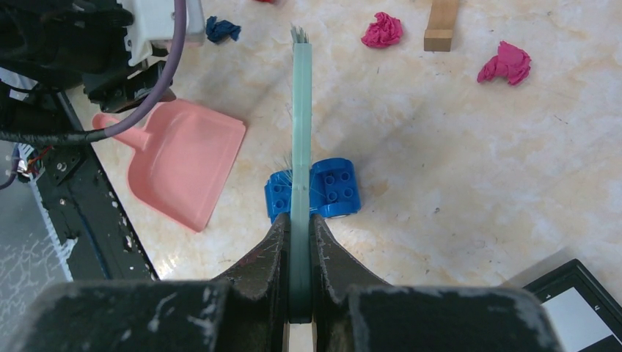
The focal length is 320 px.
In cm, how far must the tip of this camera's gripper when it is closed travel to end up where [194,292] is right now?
11.6

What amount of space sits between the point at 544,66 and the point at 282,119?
0.854ft

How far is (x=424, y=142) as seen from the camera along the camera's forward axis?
30.8 cm

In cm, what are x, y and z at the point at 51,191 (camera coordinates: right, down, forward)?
(-40.2, 2.1, 48.6)

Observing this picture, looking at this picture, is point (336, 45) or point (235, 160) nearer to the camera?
point (336, 45)

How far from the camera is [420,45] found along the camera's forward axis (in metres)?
0.324

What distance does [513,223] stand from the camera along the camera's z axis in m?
0.270

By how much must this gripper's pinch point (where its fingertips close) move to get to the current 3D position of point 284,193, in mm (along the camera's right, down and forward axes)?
(-22, -5, 161)

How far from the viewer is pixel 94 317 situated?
0.103ft

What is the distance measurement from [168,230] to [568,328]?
1.346 ft

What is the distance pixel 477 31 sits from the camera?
0.306 metres

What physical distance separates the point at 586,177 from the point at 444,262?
133 millimetres

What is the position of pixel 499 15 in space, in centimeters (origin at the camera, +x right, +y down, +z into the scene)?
(18.1, -15.6, 30.1)

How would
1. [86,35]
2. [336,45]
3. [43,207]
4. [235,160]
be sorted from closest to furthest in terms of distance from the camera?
[86,35] → [336,45] → [235,160] → [43,207]

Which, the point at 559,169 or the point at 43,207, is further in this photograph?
the point at 43,207

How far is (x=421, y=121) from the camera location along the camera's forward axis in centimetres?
31.2

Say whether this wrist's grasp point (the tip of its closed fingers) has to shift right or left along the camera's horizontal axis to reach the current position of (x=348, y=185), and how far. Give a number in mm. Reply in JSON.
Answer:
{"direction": "right", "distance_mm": 40}

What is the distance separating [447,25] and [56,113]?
1.894 feet

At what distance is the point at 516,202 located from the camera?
0.892 ft

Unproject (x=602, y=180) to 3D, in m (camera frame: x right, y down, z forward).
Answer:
(0.235, 0.002, 0.253)

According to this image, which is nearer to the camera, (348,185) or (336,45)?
(348,185)

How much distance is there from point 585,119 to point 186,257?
16.82 inches

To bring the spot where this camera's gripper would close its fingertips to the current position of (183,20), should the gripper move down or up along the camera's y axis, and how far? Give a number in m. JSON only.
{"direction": "up", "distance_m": 0.131}

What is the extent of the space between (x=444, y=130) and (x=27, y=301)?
616mm

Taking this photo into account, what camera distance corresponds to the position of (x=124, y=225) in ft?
1.404

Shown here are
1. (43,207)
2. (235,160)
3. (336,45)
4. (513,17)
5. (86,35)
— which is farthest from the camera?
(43,207)

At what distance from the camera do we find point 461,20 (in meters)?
0.313
